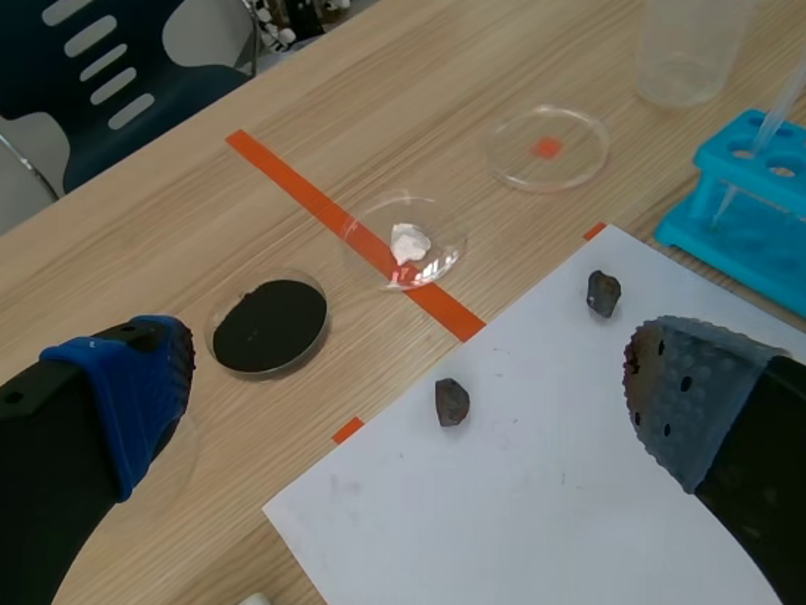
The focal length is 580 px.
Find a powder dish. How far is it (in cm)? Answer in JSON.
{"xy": [268, 326], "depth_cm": 40.8}
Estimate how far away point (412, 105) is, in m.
0.519
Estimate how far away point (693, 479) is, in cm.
9.4
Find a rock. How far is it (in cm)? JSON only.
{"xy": [452, 401], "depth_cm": 33.1}
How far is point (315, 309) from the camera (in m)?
0.407
